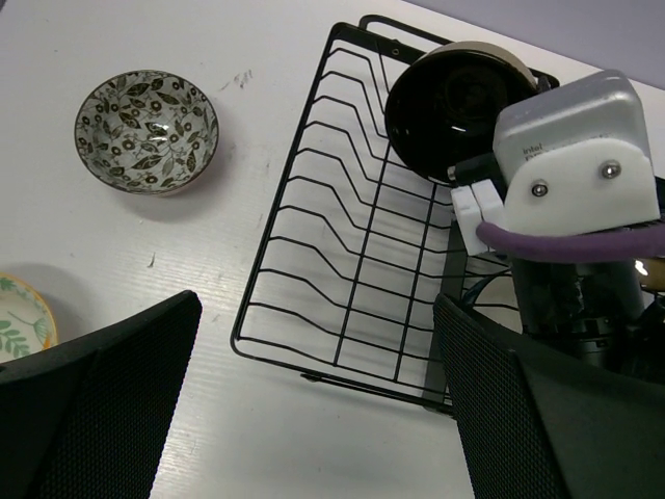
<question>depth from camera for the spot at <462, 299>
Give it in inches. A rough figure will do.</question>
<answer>16 in.</answer>
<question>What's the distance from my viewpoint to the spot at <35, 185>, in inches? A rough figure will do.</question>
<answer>15 in.</answer>
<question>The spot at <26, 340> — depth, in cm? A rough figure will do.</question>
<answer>34 cm.</answer>
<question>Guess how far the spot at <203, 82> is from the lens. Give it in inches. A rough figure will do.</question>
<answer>17 in.</answer>
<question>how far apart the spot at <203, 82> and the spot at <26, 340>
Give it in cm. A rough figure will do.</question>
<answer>29 cm.</answer>
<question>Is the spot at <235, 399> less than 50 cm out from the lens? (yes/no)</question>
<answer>Yes.</answer>
